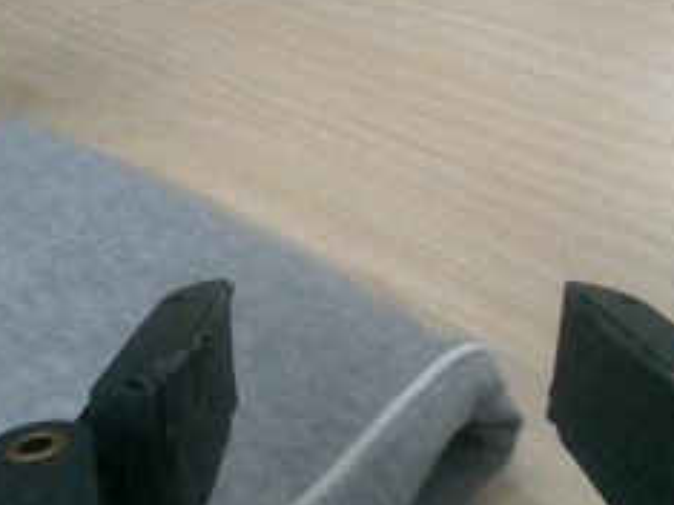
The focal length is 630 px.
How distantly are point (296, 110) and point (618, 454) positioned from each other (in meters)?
0.183

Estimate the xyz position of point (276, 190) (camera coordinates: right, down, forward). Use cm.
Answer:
(-2.0, -2.1, 21.4)

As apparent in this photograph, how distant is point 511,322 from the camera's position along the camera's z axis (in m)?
0.167

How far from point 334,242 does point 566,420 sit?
0.370 ft

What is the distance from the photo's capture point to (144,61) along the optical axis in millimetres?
275

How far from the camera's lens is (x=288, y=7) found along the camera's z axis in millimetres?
279

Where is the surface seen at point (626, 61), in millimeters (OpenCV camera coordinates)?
(101, -66, 220)

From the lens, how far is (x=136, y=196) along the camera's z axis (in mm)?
192

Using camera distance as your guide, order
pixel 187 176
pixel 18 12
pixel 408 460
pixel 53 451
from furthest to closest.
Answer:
pixel 18 12
pixel 187 176
pixel 408 460
pixel 53 451

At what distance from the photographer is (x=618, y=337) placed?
0.265ft

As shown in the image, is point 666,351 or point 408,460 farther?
point 408,460

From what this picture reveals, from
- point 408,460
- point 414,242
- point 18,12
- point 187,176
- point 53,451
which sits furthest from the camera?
point 18,12

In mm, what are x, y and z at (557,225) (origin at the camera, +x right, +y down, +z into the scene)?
(65, -8, 184)

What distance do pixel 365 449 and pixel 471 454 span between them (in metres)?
0.035

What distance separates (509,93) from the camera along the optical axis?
0.727ft

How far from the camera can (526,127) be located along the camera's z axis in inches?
8.27

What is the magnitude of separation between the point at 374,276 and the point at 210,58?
0.137 meters

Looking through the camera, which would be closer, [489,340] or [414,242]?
[489,340]

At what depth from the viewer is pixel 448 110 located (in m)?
0.221

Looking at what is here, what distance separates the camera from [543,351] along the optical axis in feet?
0.528

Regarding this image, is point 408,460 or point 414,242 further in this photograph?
point 414,242

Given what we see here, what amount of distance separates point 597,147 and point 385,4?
116 millimetres
